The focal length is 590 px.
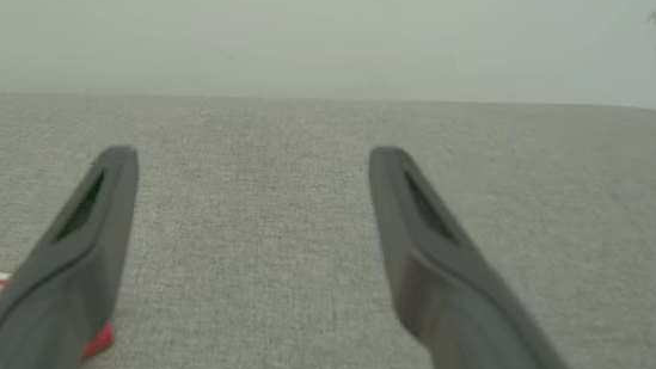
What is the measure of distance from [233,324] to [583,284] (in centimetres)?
16.5

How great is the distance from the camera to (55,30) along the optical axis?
592mm

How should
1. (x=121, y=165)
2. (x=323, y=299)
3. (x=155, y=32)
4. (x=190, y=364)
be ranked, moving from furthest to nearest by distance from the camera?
(x=155, y=32), (x=323, y=299), (x=190, y=364), (x=121, y=165)

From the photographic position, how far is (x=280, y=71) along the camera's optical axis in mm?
627

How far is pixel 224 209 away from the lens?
31.6 cm

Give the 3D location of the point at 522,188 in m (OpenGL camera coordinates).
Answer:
(0.112, -0.001, -0.359)

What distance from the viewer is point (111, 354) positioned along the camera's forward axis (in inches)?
9.25

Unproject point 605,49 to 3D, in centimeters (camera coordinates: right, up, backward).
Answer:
(28.1, 13.9, -62.6)

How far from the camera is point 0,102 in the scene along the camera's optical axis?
426 mm

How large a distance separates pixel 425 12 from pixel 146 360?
0.47 m

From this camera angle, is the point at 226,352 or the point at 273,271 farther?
the point at 273,271

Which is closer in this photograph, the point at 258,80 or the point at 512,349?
the point at 512,349

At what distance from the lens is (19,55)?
60.6 centimetres

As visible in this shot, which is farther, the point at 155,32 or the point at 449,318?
the point at 155,32

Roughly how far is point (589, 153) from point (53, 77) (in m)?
0.53

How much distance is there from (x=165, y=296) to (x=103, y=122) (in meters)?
0.19

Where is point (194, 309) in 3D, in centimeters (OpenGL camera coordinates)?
(-5.9, -5.5, -25.7)

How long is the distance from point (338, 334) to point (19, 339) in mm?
196

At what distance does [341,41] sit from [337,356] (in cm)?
42.6

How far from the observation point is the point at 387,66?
62.9 centimetres

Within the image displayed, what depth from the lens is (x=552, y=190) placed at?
36.0 centimetres

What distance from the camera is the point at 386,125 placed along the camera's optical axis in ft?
1.38

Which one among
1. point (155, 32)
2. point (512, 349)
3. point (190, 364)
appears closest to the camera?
point (512, 349)
